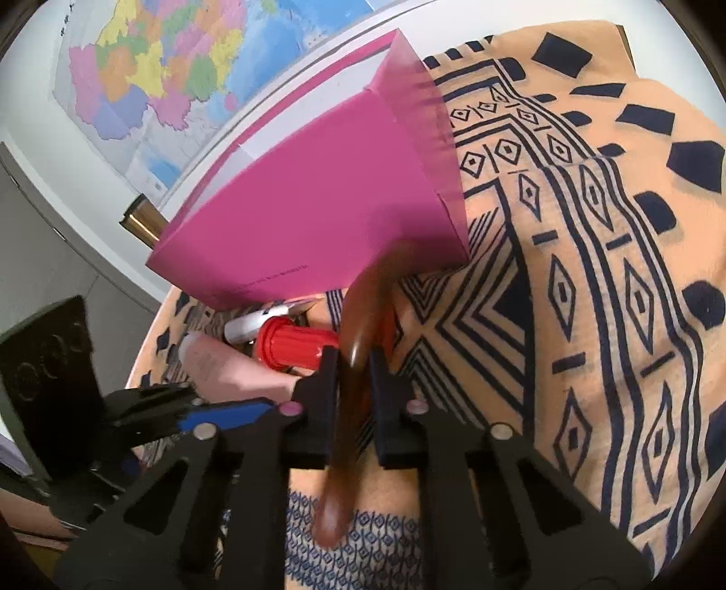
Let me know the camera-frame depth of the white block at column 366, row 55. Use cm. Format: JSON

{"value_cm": null}

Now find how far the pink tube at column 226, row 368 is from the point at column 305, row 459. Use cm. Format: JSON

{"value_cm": 14.5}

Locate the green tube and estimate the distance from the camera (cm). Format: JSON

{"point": null, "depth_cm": null}

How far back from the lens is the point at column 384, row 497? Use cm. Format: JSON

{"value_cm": 9.6}

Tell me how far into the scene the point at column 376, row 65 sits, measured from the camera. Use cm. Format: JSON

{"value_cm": 23.9}

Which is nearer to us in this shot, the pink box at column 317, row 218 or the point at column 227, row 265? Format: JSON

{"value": "pink box at column 317, row 218"}

